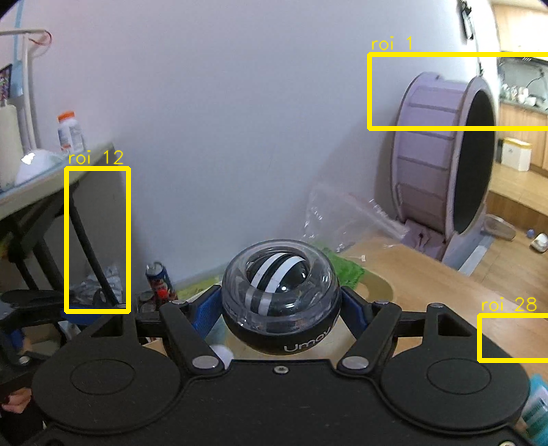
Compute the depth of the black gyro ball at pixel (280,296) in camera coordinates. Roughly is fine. 12 cm
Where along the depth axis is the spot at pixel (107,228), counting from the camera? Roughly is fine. 63 cm
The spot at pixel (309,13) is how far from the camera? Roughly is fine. 65 cm
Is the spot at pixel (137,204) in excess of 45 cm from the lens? Yep
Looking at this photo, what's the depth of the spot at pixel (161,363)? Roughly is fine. 5 cm
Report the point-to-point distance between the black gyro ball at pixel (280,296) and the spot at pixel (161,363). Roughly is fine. 8 cm
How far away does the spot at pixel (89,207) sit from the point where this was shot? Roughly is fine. 57 cm
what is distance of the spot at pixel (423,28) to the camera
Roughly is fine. 93 cm
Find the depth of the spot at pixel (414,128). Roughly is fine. 83 cm
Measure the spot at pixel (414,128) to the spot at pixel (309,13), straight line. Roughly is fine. 57 cm
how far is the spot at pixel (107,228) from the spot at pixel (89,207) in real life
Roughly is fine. 9 cm
